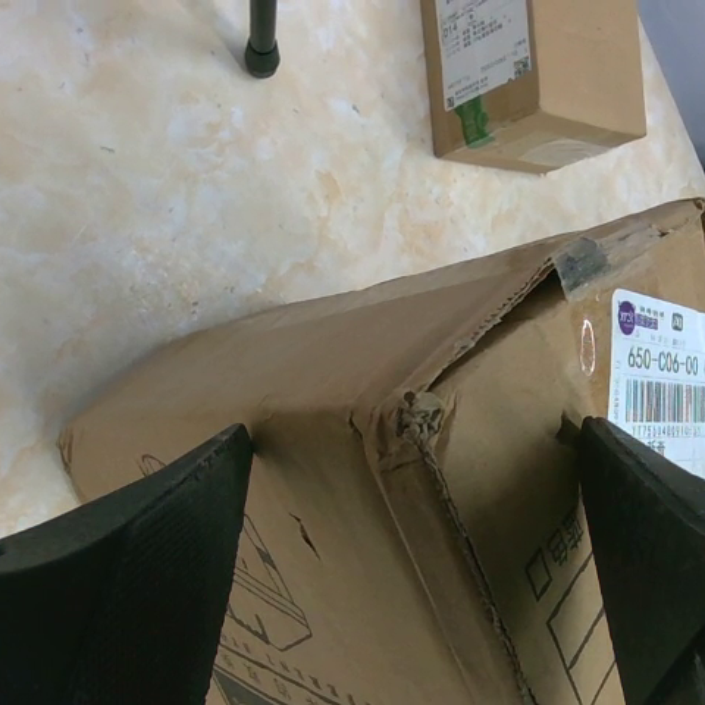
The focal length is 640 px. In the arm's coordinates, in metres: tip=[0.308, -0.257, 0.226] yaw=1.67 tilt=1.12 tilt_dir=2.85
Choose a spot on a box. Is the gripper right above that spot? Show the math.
Box: pixel (533, 59)
Where the gripper would land: (417, 434)
Gap right in the image ≈ 0.175 m
Gap up in the image ≈ 0.216 m
Image right, in the arm's axes = (cos(yaw), sin(yaw)) = (cos(1.67), sin(1.67)) = (-0.099, 0.995)
Image up, in the arm's axes = (-sin(yaw), cos(yaw)) = (-0.995, -0.099)
Move = gap right * image right + gap up * image up = 0.175 * (-0.099, 0.995) + 0.216 * (-0.995, -0.099) = (-0.232, 0.153) m
New position = tip + move = (0.308, -0.257) + (-0.232, 0.153) = (0.076, -0.104) m
Length of the move = sqrt((-0.232)^2 + 0.153^2) = 0.278 m
Lined up (within 0.02 m)? 0.278 >= 0.02, so no
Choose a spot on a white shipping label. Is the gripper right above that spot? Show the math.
White shipping label: pixel (469, 55)
Where the gripper would land: (417, 434)
Gap right in the image ≈ 0.171 m
Gap up in the image ≈ 0.241 m
Image right, in the arm's axes = (cos(yaw), sin(yaw)) = (cos(1.67), sin(1.67)) = (-0.099, 0.995)
Image up, in the arm's axes = (-sin(yaw), cos(yaw)) = (-0.995, -0.099)
Move = gap right * image right + gap up * image up = 0.171 * (-0.099, 0.995) + 0.241 * (-0.995, -0.099) = (-0.257, 0.146) m
New position = tip + move = (0.308, -0.257) + (-0.257, 0.146) = (0.051, -0.111) m
Length of the move = sqrt((-0.257)^2 + 0.146^2) = 0.296 m
Lined up (within 0.02 m)? 0.296 >= 0.02, so no
